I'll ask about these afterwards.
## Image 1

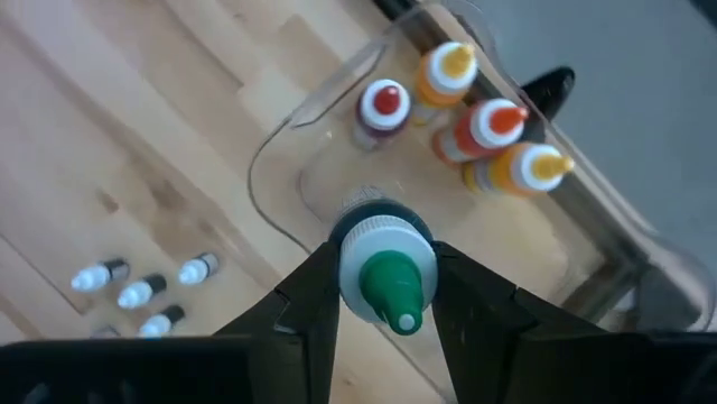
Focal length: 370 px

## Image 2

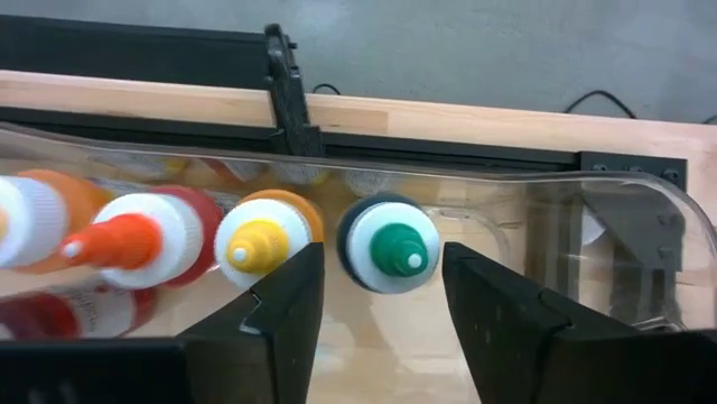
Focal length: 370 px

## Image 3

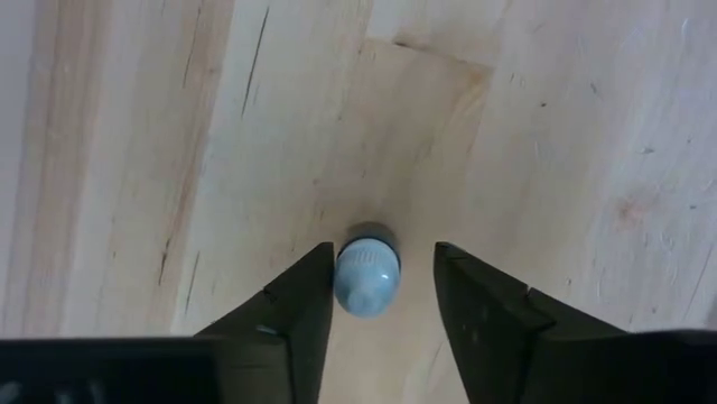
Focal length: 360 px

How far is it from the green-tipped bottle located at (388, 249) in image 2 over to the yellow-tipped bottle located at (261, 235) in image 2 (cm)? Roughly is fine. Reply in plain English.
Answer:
The actual distance between the green-tipped bottle located at (388, 249) in image 2 and the yellow-tipped bottle located at (261, 235) in image 2 is close to 3 cm.
